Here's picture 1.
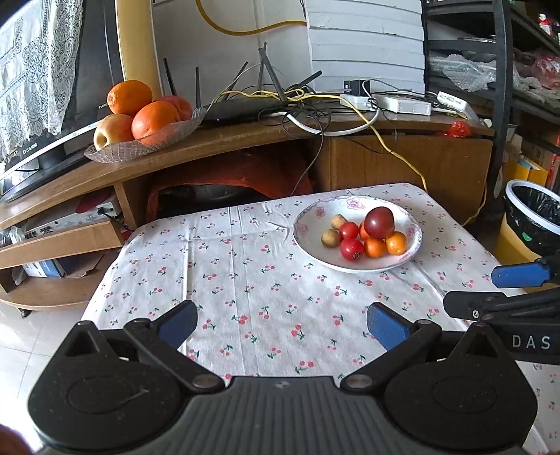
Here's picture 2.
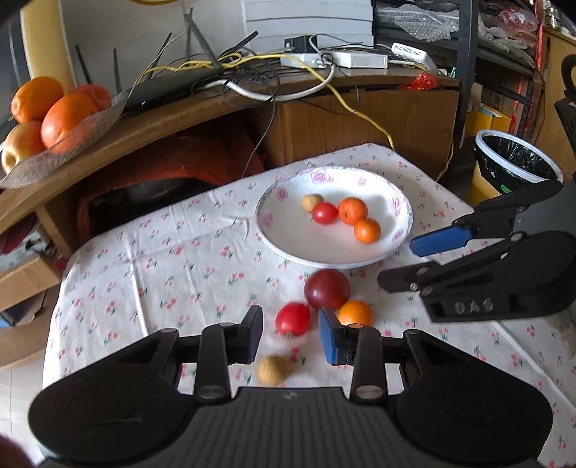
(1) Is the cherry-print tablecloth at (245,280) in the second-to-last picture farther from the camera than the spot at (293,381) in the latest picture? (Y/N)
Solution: Y
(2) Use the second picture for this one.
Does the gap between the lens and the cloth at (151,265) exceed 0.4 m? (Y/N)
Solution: N
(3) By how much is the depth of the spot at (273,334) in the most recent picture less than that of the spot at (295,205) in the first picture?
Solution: 0.222 m
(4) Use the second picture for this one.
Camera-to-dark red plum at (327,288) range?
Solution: 0.230 m
